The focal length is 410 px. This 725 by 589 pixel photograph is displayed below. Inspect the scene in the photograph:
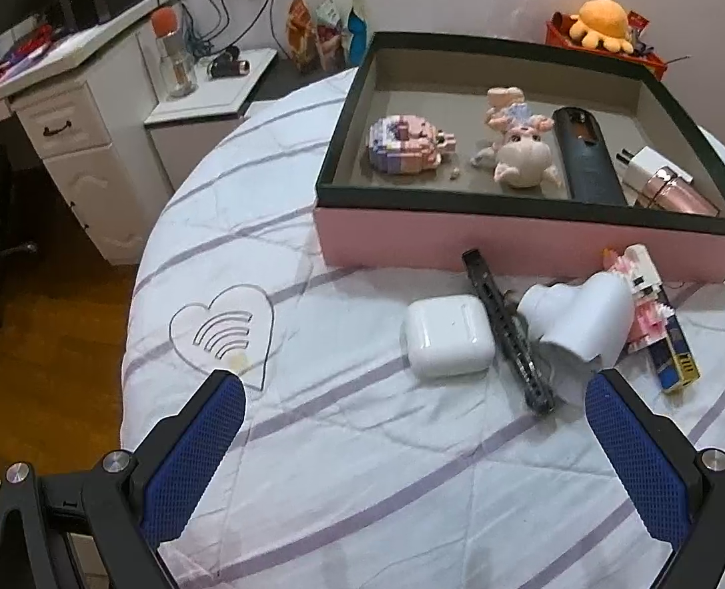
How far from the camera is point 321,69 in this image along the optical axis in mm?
1058

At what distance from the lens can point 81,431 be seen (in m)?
0.921

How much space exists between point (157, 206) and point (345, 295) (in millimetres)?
1064

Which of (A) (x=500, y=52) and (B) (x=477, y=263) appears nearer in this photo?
(B) (x=477, y=263)

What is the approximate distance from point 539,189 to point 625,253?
0.319 ft

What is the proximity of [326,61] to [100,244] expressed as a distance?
36.04 inches

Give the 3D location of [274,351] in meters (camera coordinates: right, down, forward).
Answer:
(-0.047, 0.030, 0.214)

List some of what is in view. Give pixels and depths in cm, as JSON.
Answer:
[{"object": "white bottle", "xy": [581, 322], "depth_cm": 16.1}, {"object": "pink-sided box", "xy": [529, 247], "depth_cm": 21.2}, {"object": "black clip", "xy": [509, 329], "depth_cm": 19.5}, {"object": "black remote", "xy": [586, 160], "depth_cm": 26.4}, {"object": "white earbud case", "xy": [447, 335], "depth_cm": 19.5}, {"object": "pink block toy", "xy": [405, 144], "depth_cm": 26.9}]

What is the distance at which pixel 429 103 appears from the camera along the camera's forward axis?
1.125 feet

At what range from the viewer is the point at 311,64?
1056 millimetres

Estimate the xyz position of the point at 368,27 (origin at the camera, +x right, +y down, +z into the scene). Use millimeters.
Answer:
(-2, -786, 1037)

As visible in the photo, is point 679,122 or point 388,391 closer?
point 388,391

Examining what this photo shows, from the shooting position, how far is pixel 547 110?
331 mm

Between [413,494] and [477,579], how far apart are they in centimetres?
4.9

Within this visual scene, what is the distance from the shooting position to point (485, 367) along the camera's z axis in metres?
0.194

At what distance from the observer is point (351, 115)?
0.265m

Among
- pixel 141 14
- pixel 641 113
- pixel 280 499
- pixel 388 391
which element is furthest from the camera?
pixel 141 14

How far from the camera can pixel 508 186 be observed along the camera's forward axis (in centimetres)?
27.0
